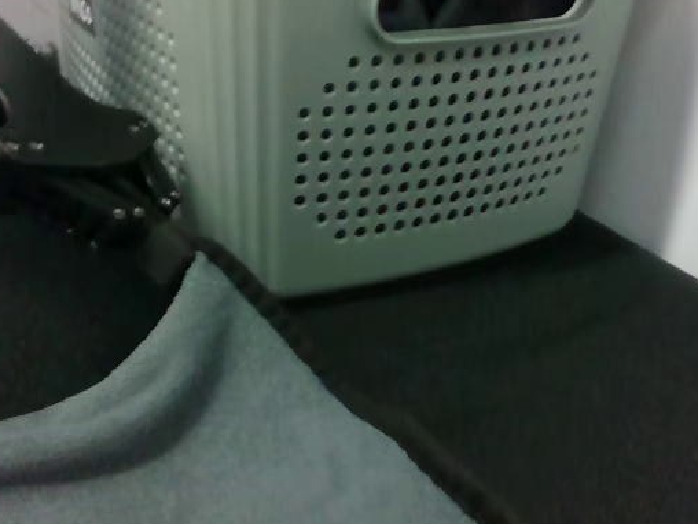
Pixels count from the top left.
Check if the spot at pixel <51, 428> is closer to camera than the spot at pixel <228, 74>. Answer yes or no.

yes

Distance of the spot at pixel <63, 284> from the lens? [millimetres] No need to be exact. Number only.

385

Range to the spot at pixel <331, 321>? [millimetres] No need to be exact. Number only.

376

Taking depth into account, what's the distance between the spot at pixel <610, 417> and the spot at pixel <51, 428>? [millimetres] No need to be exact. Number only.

209

